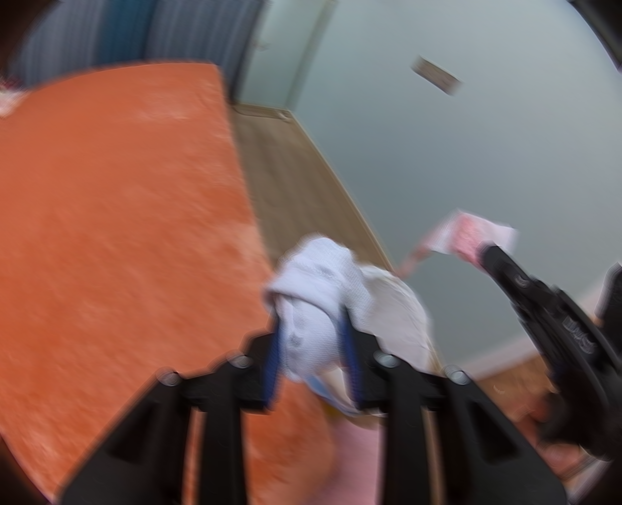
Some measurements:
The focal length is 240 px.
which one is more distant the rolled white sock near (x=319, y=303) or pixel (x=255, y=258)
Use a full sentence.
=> As for the rolled white sock near (x=319, y=303) and pixel (x=255, y=258), the farther away is pixel (x=255, y=258).
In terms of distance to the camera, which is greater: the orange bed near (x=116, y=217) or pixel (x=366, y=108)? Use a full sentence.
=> Comparing the orange bed near (x=116, y=217) with pixel (x=366, y=108), the object at greater depth is pixel (x=366, y=108).
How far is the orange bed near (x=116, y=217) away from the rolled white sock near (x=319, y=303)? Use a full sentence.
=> The vector from the orange bed near (x=116, y=217) to the rolled white sock near (x=319, y=303) has a length of 41.3 cm.
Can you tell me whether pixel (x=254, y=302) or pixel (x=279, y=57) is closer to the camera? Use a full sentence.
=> Looking at pixel (x=254, y=302) and pixel (x=279, y=57), the camera sits closer to pixel (x=254, y=302).
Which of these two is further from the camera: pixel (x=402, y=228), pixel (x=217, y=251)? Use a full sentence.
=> Comparing pixel (x=217, y=251) and pixel (x=402, y=228), the more distant object is pixel (x=402, y=228).
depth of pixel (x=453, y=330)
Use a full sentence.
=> The estimated depth of pixel (x=453, y=330) from the camera is 90.3 cm.
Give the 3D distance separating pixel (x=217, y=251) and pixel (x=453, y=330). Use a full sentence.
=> Measured point to point, pixel (x=217, y=251) and pixel (x=453, y=330) are 101.9 cm apart.
